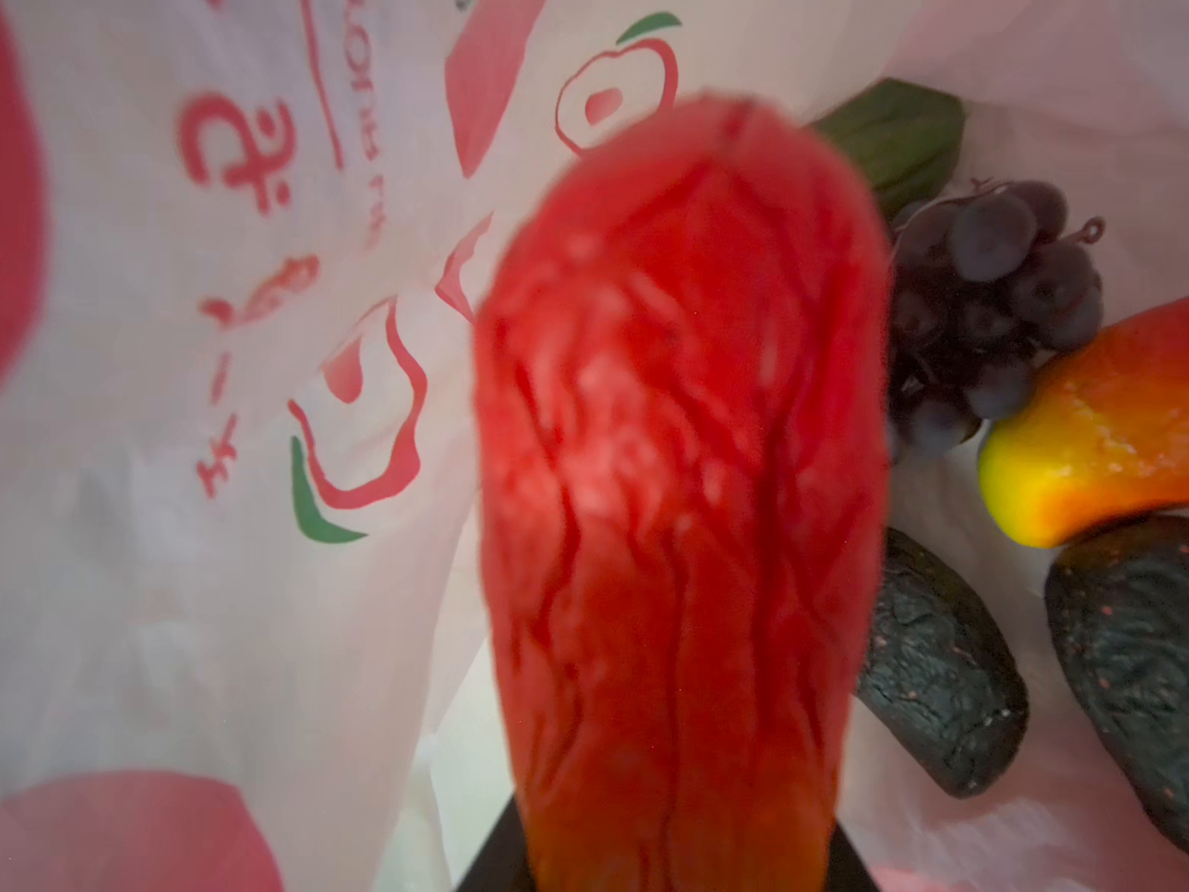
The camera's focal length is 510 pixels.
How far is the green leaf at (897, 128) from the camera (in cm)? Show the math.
Physical size ~ 4.1 cm
Edge pixels: (865, 89), (944, 187)
Apparent size = sqrt((944 - 865)**2 + (187 - 89)**2) = 126 px
Depth = focal length * physical size / apparent size = 510 * 4.1 / 126 = 16.6 cm
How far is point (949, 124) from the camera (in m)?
0.164
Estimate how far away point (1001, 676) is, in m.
0.144
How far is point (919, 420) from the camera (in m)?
0.144
